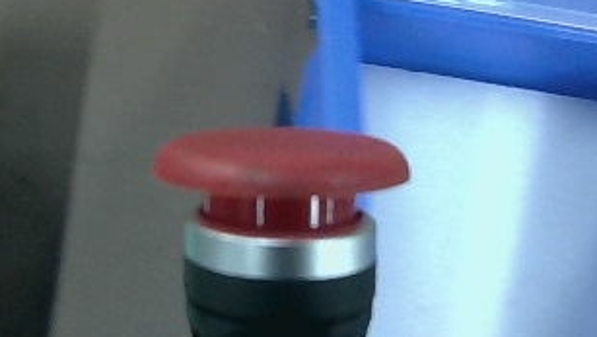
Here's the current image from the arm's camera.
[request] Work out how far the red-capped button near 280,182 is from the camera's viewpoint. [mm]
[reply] 138 mm.
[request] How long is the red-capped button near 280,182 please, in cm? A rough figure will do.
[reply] 4 cm.
